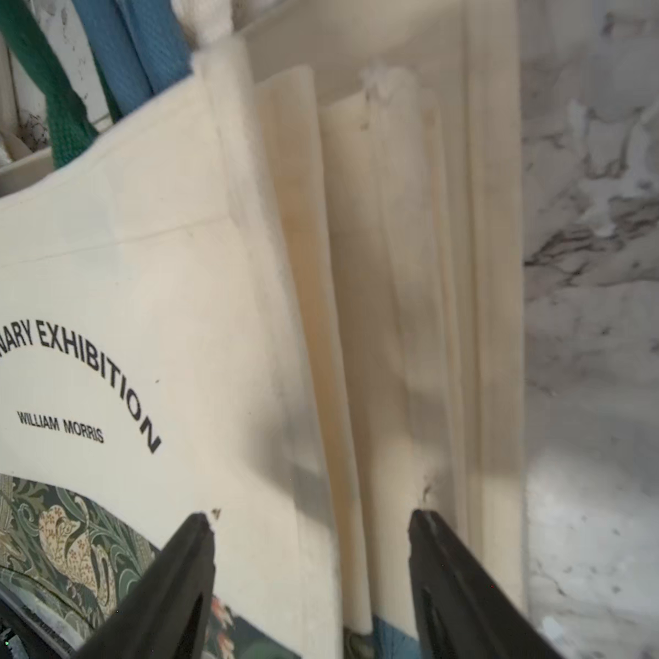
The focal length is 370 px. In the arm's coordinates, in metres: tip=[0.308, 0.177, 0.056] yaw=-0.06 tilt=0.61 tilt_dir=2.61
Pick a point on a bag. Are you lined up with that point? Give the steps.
Bag: at (92, 305)
Where the gripper would land if lowered vertically: (376, 449)
Error right in the image: about -0.094 m
Error up in the image: about 0.048 m
Image right, in the arm's axes = (cos(yaw), sin(yaw)) = (cos(-0.06), sin(-0.06)) = (0.998, -0.060)
Image up, in the arm's axes = (-sin(yaw), cos(yaw)) = (0.060, 0.998)
Move = error right * image right + error up * image up = -0.094 * (0.998, -0.060) + 0.048 * (0.060, 0.998) = (-0.091, 0.054) m
Goal = tip + move = (0.308, 0.177) + (-0.091, 0.054) = (0.217, 0.231) m
Length of the move = sqrt((-0.091)^2 + 0.054^2) = 0.106 m
Lined up (within 0.02 m)? 0.106 >= 0.02, so no
